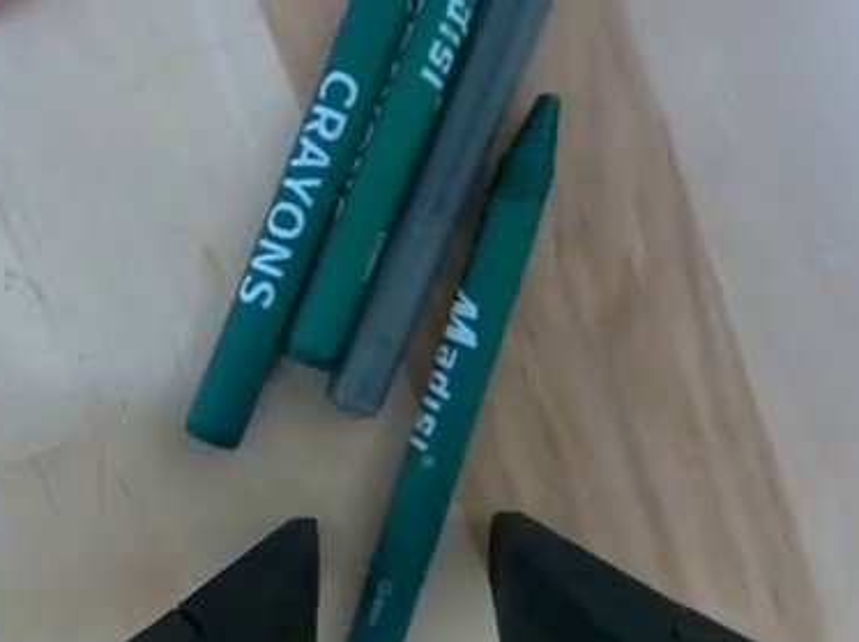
Q1. How far left/right, up/down and in/out from the fingertips is the green crayon? (Unit: centimeters)
A1. 0 cm to the right, 2 cm up, 0 cm back

